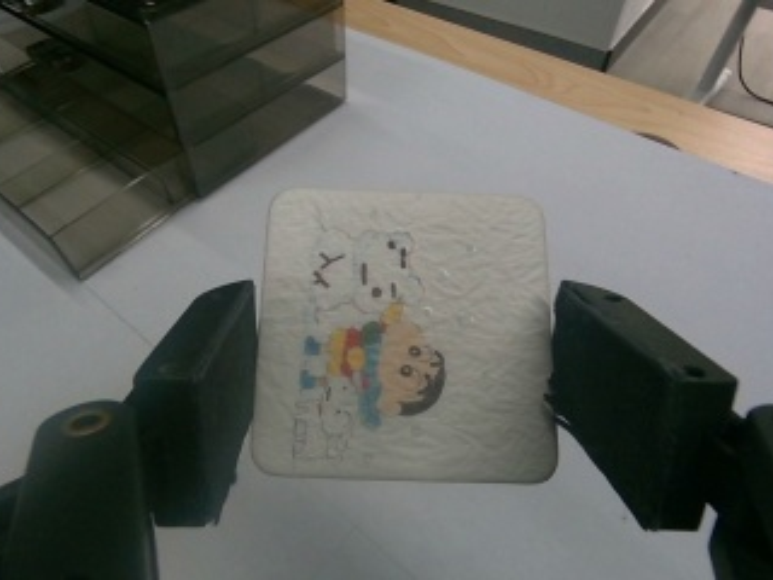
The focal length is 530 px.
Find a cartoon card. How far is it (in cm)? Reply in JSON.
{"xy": [404, 363], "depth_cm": 9.2}
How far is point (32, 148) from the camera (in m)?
0.34
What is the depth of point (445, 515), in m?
0.19
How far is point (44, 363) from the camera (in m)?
0.24
